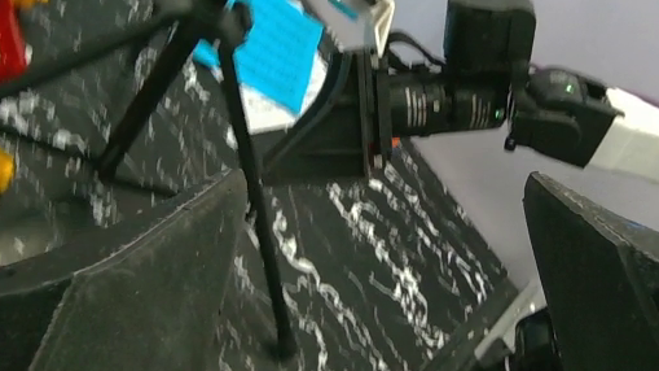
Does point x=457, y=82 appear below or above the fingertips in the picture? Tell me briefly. In the picture, point x=457, y=82 is above the fingertips.
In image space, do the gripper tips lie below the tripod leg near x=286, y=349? No.
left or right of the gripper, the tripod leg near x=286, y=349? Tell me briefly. Should be left.
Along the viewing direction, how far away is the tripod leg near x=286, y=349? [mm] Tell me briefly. 488 millimeters or so.
